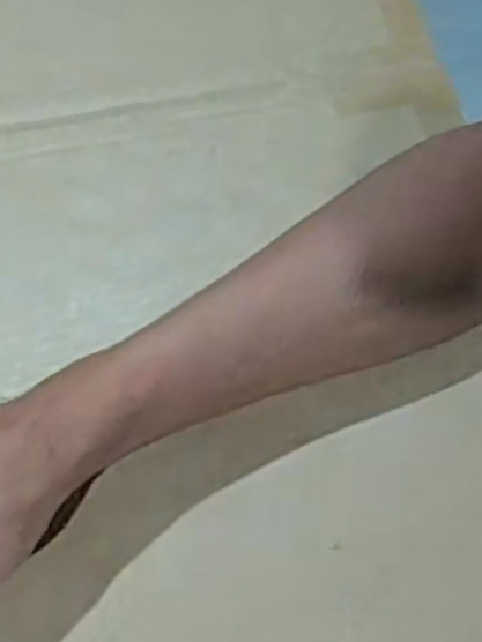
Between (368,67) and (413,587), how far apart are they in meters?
0.28

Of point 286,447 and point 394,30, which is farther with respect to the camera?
point 394,30

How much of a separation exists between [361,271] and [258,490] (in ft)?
0.34

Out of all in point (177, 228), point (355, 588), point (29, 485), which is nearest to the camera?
point (29, 485)

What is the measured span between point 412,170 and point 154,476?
17.2 centimetres

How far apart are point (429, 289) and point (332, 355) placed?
0.164 feet

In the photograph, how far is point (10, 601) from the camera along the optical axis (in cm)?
39.0

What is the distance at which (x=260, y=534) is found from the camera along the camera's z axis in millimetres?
392

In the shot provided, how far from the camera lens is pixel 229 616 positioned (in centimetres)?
38.1

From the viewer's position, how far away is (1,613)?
38.8 cm

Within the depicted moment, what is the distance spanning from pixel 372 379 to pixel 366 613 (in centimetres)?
9.8

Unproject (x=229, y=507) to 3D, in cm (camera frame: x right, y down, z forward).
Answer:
(-0.4, 7.7, 39.7)

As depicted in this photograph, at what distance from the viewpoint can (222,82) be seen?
0.49 meters

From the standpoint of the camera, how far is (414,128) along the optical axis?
478 millimetres

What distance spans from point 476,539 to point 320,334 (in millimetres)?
108

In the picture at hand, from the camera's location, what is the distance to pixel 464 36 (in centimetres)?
142.5

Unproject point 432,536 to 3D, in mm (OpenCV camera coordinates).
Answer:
(81, 89, 389)

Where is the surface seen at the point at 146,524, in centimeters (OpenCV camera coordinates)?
(-3.9, 8.4, 39.7)

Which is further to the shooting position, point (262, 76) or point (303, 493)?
point (262, 76)

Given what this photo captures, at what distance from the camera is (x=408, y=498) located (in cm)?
39.6

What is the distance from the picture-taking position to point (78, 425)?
0.35m

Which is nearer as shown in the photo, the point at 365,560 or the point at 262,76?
the point at 365,560

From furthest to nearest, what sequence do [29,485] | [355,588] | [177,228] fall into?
[177,228] → [355,588] → [29,485]
